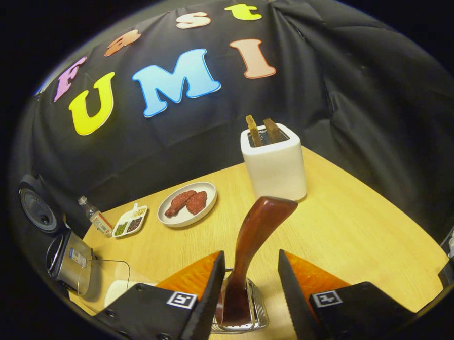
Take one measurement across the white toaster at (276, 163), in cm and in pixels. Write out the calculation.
Physical size ≈ 11.6 cm
Edges: (246, 168), (303, 159)
Size in the image = √((303 - 246)² + (168 - 159)²) = 58 px
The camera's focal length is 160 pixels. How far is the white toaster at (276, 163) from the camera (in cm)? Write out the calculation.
Depth = focal length · physical size / size in the image = 160 · 11.6 / 58 = 32.0 cm
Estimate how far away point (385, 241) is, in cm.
20.6
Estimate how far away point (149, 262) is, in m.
0.303
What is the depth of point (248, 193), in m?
0.463
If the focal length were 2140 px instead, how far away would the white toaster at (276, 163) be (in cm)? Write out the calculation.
Depth = focal length · physical size / size in the image = 2140 · 11.6 / 58 = 428.0 cm
